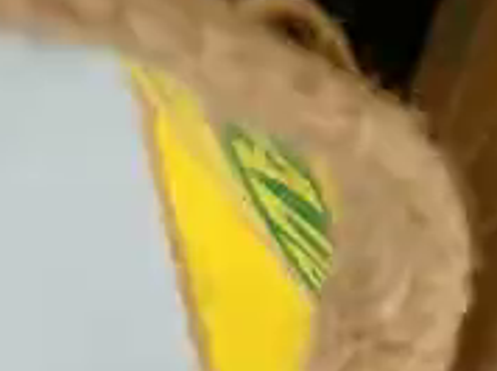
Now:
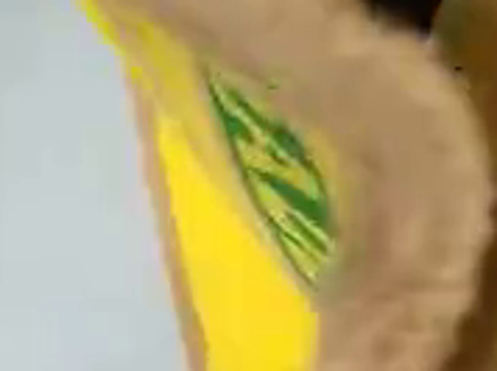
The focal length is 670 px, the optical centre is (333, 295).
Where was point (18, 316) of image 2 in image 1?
out of view
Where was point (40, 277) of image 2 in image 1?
out of view
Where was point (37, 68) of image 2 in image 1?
out of view
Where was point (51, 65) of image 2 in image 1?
out of view
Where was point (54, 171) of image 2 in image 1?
out of view
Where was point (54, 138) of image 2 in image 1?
out of view
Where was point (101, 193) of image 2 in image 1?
out of view
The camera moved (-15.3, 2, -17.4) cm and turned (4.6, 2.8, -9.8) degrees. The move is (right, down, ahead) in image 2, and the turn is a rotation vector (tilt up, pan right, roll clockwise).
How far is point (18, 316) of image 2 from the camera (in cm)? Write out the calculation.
Match in image 1: out of view, so can't triangulate
Depth by eye ≈ 121.4 cm
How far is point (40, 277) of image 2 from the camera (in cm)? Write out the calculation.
Match in image 1: out of view, so can't triangulate
Depth by eye ≈ 120.2 cm
